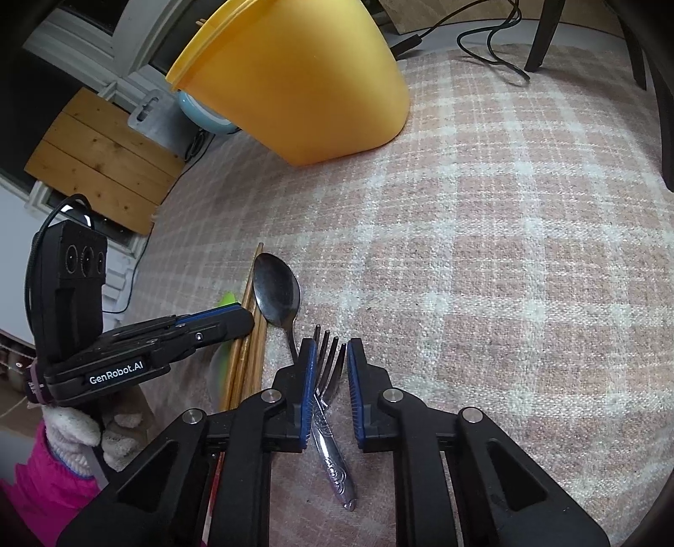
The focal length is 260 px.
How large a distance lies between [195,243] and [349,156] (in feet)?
0.73

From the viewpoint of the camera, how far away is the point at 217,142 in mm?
448

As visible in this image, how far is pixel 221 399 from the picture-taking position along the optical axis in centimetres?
15.6

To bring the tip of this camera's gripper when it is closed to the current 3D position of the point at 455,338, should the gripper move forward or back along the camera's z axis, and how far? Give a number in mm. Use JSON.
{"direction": "back", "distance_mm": 27}

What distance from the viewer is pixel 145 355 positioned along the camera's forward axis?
0.10 m

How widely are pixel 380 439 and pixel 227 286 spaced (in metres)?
0.19

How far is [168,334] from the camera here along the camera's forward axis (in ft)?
0.39

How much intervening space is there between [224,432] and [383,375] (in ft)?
0.19

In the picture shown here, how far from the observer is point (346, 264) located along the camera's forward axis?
0.15m

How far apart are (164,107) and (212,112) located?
0.37 meters

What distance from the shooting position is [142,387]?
279mm

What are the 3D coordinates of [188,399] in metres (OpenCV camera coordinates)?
(-0.136, 0.113, 0.198)

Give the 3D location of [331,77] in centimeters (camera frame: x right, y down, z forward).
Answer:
(-0.1, -11.5, 11.4)

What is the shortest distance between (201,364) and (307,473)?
140 millimetres

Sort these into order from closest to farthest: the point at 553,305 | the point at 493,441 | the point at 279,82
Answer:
the point at 493,441, the point at 553,305, the point at 279,82

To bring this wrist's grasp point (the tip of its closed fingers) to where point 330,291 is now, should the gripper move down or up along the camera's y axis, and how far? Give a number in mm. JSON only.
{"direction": "up", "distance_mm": 30}

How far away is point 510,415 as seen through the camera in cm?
7.5

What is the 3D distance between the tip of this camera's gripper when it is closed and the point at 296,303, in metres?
0.04

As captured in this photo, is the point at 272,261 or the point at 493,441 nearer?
the point at 493,441

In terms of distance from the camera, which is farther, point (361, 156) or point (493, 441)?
point (361, 156)

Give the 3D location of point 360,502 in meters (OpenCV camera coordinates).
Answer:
(0.014, 0.110, 0.093)

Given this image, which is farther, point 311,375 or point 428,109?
point 428,109

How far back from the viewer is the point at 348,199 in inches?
6.59

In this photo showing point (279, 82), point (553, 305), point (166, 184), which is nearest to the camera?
point (553, 305)

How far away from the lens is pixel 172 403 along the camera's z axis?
0.21 metres

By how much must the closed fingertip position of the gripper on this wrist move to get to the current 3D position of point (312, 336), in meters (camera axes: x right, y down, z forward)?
(-0.013, -0.004, 0.015)

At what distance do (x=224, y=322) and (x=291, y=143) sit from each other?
0.460 ft
